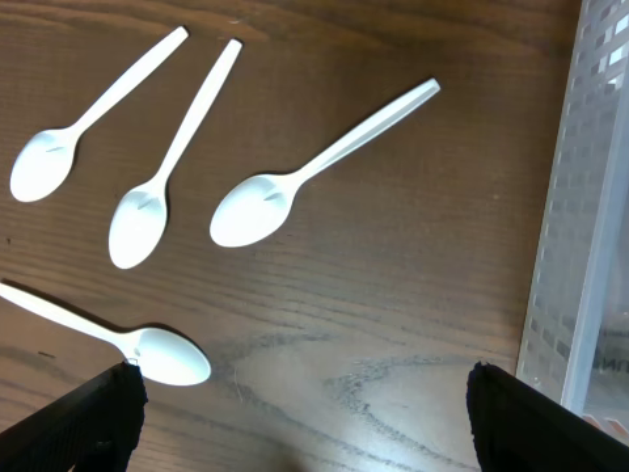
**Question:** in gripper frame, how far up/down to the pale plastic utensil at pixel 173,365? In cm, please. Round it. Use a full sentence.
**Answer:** In the gripper frame, the vertical correction needed to align with the pale plastic utensil at pixel 173,365 is 13 cm down.

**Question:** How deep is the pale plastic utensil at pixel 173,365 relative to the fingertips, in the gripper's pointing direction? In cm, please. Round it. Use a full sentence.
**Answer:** Measured along the approach axis, the fingertips are short of the pale plastic utensil at pixel 173,365 by 15 cm.

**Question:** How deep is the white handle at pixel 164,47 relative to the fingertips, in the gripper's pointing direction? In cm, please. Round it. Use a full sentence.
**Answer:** Measured along the approach axis, the fingertips are short of the white handle at pixel 164,47 by 23 cm.

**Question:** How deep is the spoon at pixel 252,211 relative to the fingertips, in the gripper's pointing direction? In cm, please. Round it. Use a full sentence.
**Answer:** Measured along the approach axis, the fingertips are short of the spoon at pixel 252,211 by 18 cm.

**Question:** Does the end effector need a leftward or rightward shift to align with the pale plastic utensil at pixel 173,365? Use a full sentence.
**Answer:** In the photo, the pale plastic utensil at pixel 173,365 is found to the left of the gripper.

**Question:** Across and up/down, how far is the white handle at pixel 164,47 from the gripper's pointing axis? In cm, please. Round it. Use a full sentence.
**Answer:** Aligning the claw with the white handle at pixel 164,47 in the gripper's own frame takes 9 cm to the left and 6 cm up.

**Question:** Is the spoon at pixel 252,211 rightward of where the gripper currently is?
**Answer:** no

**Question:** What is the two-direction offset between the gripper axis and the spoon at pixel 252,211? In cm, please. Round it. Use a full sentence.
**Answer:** The alignment correction needed for the spoon at pixel 252,211 in the gripper frame is 3 cm to the left and 3 cm down.

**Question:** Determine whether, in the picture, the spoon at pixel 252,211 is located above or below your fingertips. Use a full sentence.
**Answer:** The spoon at pixel 252,211 appears above the fingertips in the picture.

